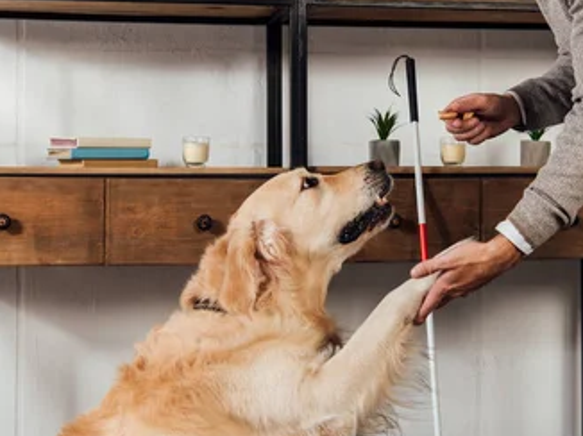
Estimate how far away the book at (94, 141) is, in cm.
293.4
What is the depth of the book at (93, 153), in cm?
291.8
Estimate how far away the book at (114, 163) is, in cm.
290.0
